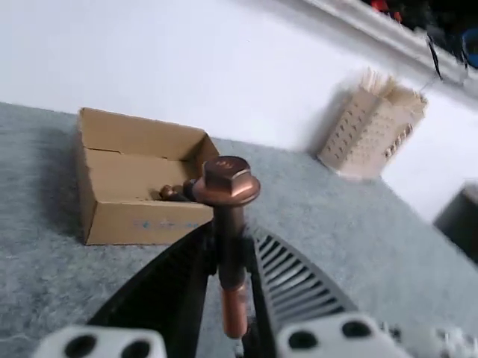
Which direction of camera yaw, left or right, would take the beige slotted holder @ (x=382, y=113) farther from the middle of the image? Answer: left
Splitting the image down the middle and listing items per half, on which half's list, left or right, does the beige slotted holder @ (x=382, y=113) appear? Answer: right
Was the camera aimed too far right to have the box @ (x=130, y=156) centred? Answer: yes
